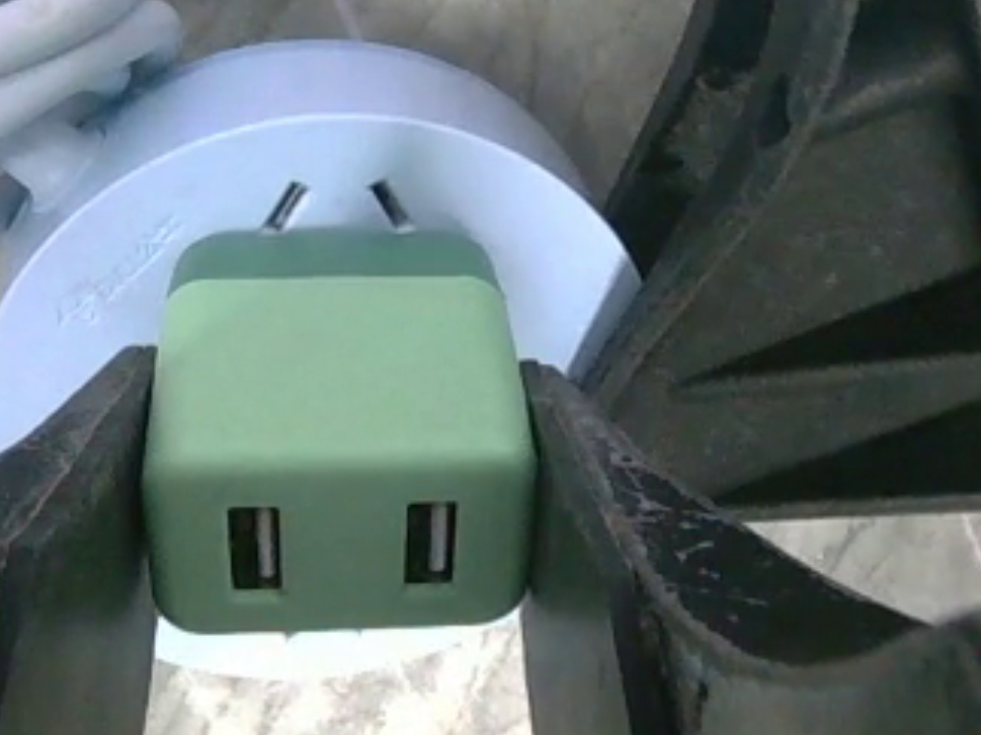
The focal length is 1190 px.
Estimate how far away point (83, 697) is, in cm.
9.8
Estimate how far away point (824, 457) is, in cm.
16.8
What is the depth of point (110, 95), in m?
0.164
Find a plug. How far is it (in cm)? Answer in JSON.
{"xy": [338, 432], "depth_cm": 11.8}
